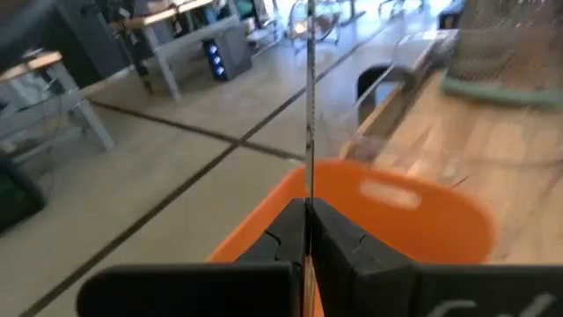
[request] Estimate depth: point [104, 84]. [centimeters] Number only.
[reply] 423.0
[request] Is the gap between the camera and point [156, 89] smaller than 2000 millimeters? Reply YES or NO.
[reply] NO.
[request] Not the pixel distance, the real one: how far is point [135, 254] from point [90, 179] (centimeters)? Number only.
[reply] 107.1
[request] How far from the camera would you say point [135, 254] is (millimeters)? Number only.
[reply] 1479
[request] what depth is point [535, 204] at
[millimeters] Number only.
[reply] 254
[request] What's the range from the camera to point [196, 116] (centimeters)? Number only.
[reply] 267.8
